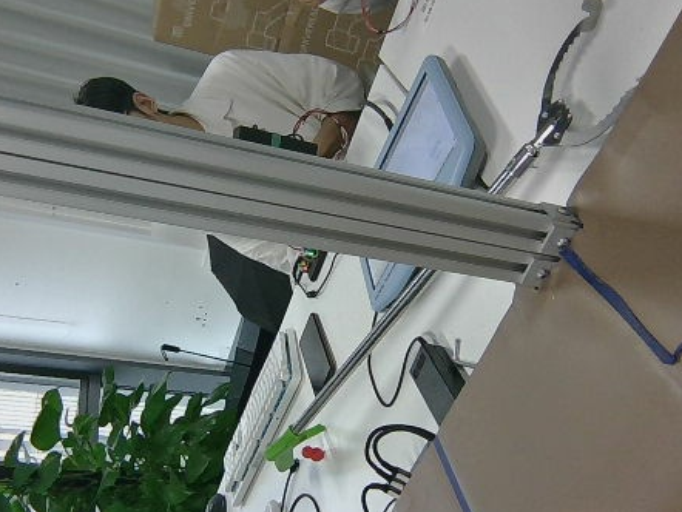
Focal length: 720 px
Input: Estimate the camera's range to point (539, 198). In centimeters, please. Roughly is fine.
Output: Approximately 76 cm.
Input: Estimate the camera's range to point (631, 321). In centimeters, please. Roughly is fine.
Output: Approximately 51 cm.
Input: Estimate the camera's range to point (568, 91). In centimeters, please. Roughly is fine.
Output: Approximately 74 cm.
